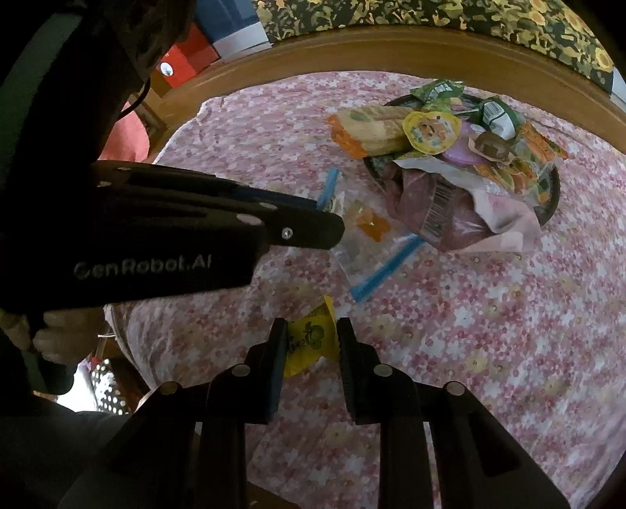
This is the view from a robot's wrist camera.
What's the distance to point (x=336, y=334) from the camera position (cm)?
Close to 10.8 cm.
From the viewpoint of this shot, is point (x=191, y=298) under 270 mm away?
yep
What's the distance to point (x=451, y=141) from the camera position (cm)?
Somewhere near 14.0 cm.
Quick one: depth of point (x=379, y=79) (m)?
Around 0.209 m.
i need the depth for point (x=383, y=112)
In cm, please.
Approximately 16.0 cm.
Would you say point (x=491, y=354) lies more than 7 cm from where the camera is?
yep
